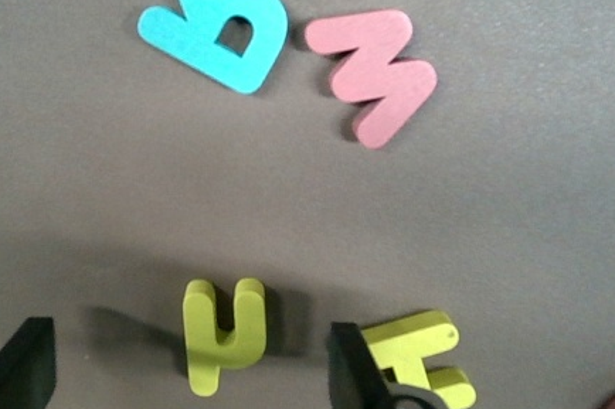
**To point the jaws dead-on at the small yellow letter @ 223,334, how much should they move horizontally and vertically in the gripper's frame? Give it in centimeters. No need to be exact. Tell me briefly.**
Move 1 centimeter right and 1 centimeter up.

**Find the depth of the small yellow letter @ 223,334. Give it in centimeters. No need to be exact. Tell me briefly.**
Depth: 16 centimeters.

